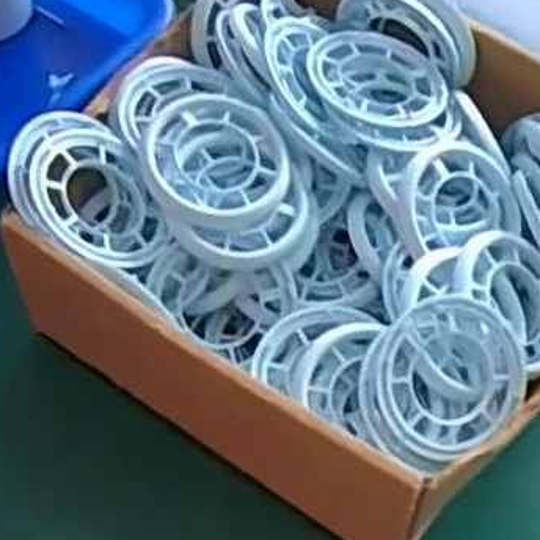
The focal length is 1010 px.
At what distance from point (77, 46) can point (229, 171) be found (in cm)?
16.7

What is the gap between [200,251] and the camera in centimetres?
38.0

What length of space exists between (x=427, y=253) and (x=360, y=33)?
0.365ft

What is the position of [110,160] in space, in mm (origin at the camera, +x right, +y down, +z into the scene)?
(-61, -41, 398)

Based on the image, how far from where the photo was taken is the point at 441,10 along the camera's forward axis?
432mm

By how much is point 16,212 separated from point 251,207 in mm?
85

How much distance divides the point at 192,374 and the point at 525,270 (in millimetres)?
134

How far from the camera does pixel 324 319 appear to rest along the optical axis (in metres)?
0.377

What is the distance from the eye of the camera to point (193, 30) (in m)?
0.439

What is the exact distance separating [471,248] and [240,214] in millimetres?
87

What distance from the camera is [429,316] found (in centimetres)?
35.3

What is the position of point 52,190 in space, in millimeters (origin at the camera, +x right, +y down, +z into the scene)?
(-79, -28, 376)

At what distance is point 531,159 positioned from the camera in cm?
41.7

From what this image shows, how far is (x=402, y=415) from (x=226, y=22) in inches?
7.24

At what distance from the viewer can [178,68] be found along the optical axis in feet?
1.405

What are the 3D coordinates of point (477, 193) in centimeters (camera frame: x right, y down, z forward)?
(8.2, -2.9, 40.0)

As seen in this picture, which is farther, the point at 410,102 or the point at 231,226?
the point at 410,102

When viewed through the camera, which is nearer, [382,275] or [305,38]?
[382,275]

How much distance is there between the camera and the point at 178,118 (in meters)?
0.395

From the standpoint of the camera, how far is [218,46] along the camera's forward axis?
440 mm
